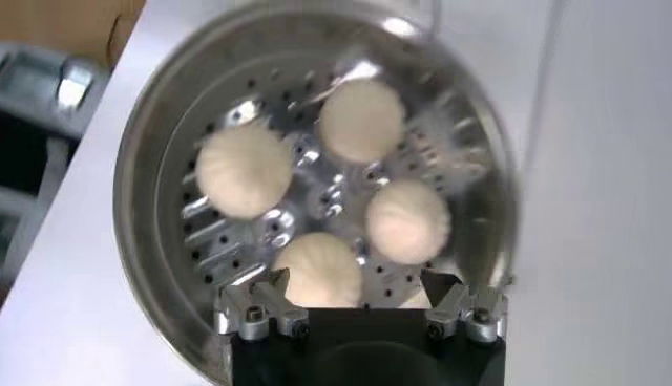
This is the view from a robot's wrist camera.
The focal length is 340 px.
estimated 3D distance, the spot at (181, 325) to the spot at (377, 368) (cm): 15.2
viewer distance to the spot at (207, 149) (cm): 25.6
more remote of the spot at (634, 120) and the spot at (179, 235): spot at (634, 120)
the spot at (200, 325) depth (from camera) (cm): 25.4
viewer distance to the spot at (181, 325) (cm): 21.9
